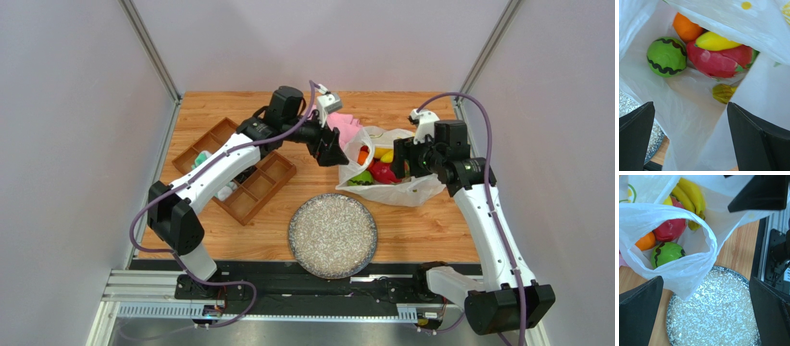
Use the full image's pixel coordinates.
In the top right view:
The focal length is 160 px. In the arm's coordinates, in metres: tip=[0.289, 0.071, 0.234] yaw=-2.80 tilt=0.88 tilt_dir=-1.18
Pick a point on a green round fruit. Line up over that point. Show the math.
Green round fruit: at (666, 56)
Spot straight below the gripper: (697, 93)
Error right in the picture ~ -0.055 m
Error up in the picture ~ 0.073 m
Picture right, in the arm's axes = (cos(yaw), sin(yaw)) = (cos(-2.80), sin(-2.80)) = (-0.942, -0.335)
Picture up, in the arm's axes = (-sin(yaw), cos(yaw)) = (0.335, -0.942)
Move = error right * picture right + error up * picture up = -0.055 * (-0.942, -0.335) + 0.073 * (0.335, -0.942) = (0.076, -0.050) m
New position = tip + move = (0.289, 0.071) + (0.076, -0.050) = (0.365, 0.021) m
Length of the move = sqrt(0.076**2 + (-0.050)**2) = 0.091 m
Lined up before the move (within 0.02 m)? 0.091 >= 0.02, so no
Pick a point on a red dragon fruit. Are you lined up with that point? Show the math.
Red dragon fruit: at (720, 60)
Spot straight below the gripper: (697, 93)
Error right in the picture ~ 0.042 m
Error up in the picture ~ 0.062 m
Picture right, in the arm's axes = (cos(yaw), sin(yaw)) = (cos(-2.80), sin(-2.80)) = (-0.942, -0.335)
Picture up, in the arm's axes = (-sin(yaw), cos(yaw)) = (0.335, -0.942)
Move = error right * picture right + error up * picture up = 0.042 * (-0.942, -0.335) + 0.062 * (0.335, -0.942) = (-0.019, -0.072) m
New position = tip + move = (0.289, 0.071) + (-0.019, -0.072) = (0.270, -0.001) m
Length of the move = sqrt((-0.019)**2 + (-0.072)**2) = 0.074 m
Lined up (within 0.02 m)? 0.074 >= 0.02, so no
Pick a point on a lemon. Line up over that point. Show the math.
Lemon: at (715, 42)
Spot straight below the gripper: (697, 93)
Error right in the picture ~ 0.031 m
Error up in the picture ~ 0.085 m
Picture right, in the arm's axes = (cos(yaw), sin(yaw)) = (cos(-2.80), sin(-2.80)) = (-0.942, -0.335)
Picture up, in the arm's axes = (-sin(yaw), cos(yaw)) = (0.335, -0.942)
Move = error right * picture right + error up * picture up = 0.031 * (-0.942, -0.335) + 0.085 * (0.335, -0.942) = (-0.001, -0.090) m
New position = tip + move = (0.289, 0.071) + (-0.001, -0.090) = (0.288, -0.019) m
Length of the move = sqrt((-0.001)**2 + (-0.090)**2) = 0.090 m
Lined up before the move (within 0.02 m)? 0.090 >= 0.02, so no
